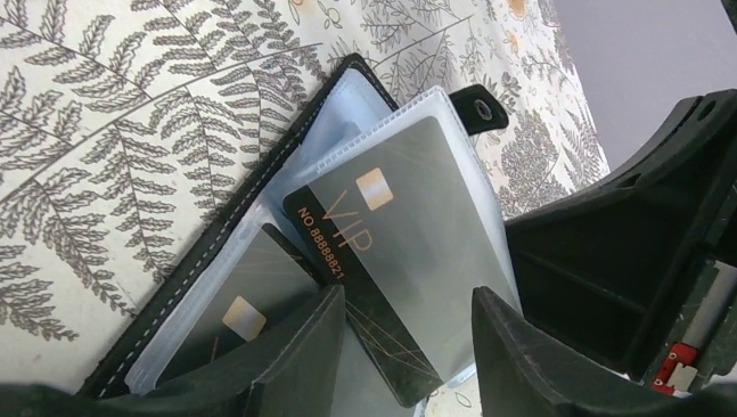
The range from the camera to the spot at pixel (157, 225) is 13 cm.
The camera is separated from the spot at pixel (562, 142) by 39 cm.
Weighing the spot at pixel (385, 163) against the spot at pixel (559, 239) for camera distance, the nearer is the spot at pixel (385, 163).
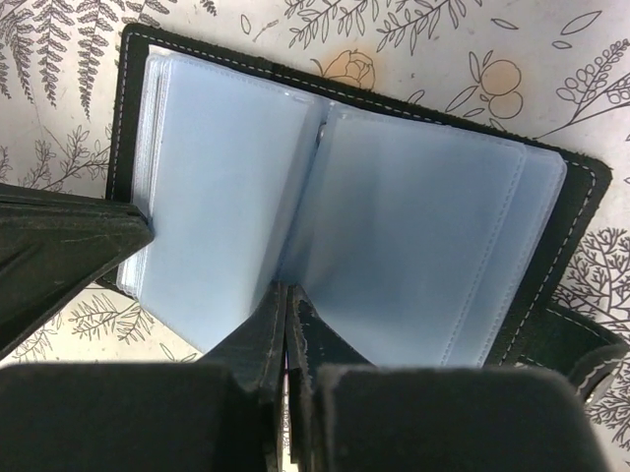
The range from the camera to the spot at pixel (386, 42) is 13 cm.
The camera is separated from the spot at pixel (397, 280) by 13 cm.
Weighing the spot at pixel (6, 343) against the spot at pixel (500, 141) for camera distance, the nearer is the spot at pixel (500, 141).
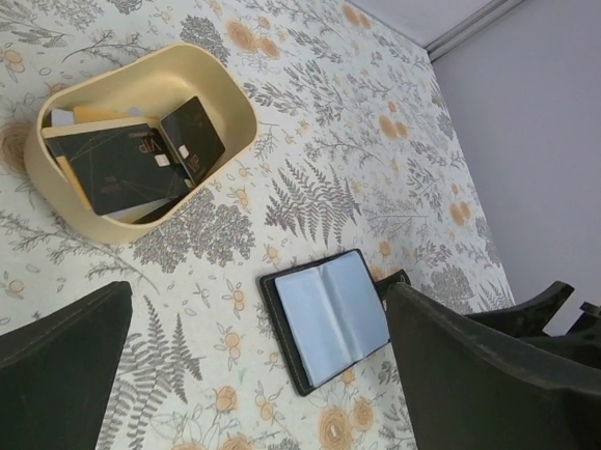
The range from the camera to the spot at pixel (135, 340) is 29 cm.
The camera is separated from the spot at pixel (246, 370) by 34 cm.
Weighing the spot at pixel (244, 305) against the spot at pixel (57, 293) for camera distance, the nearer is the spot at pixel (57, 293).
